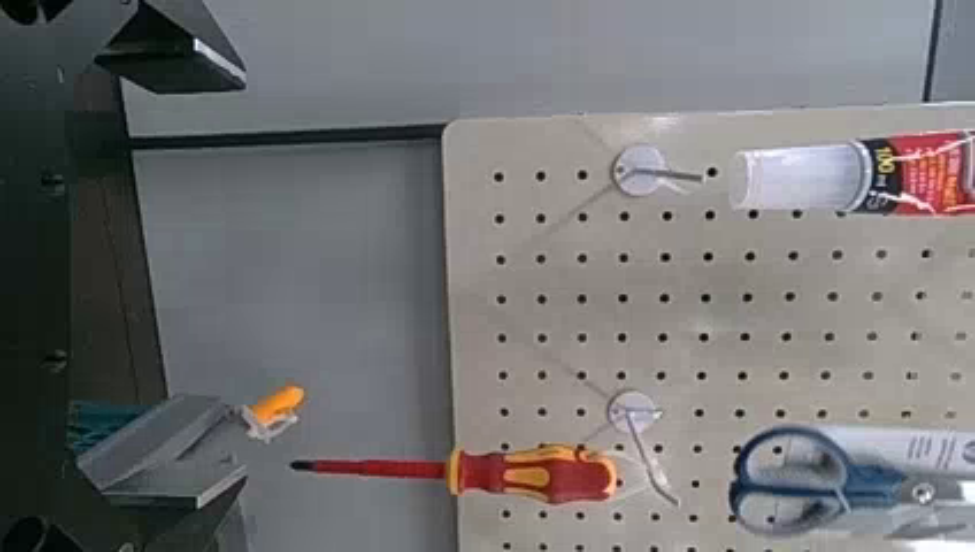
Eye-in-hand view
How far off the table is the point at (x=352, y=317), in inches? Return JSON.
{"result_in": 0.0}
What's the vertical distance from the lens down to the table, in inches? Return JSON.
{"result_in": 15.0}
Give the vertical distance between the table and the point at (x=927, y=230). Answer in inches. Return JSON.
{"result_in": 1.2}
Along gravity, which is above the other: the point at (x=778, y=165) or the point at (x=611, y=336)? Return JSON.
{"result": "point at (x=778, y=165)"}
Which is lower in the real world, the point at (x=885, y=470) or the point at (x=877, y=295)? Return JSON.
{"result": "point at (x=877, y=295)"}
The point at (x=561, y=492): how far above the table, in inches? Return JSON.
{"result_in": 4.9}
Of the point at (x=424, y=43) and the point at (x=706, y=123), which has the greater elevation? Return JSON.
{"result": "point at (x=706, y=123)"}
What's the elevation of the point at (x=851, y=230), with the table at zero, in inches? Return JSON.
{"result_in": 1.1}
